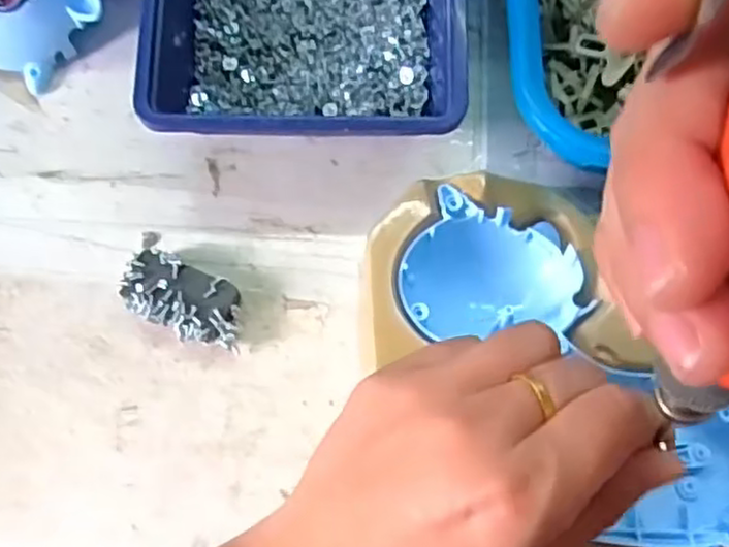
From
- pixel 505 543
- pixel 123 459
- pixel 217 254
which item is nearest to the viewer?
pixel 505 543

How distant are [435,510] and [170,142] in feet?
0.812

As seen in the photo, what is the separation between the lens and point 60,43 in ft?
1.245

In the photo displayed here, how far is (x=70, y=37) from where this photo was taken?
14.97 inches

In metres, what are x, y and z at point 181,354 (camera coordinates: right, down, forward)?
(-0.083, 0.037, 0.334)

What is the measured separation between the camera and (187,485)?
1.033ft

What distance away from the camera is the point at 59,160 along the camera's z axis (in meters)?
0.371

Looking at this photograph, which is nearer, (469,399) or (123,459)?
(469,399)

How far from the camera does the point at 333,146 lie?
371 mm

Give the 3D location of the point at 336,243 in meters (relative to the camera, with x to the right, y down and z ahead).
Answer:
(-0.014, -0.015, 0.352)

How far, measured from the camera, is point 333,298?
0.342 metres

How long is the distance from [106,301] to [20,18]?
0.153 m

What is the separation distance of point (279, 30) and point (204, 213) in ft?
0.319

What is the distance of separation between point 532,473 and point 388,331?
0.104 metres

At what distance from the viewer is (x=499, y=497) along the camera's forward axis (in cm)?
18.5

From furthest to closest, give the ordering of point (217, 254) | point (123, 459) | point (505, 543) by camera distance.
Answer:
point (217, 254), point (123, 459), point (505, 543)

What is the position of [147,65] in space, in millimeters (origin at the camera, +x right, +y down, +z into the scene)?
(-94, -90, 319)

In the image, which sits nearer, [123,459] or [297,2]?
[123,459]

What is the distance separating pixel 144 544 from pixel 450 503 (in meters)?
0.170

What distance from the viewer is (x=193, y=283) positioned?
0.332m

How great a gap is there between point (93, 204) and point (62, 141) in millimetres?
41

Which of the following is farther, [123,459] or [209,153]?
[209,153]

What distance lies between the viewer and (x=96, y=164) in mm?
369
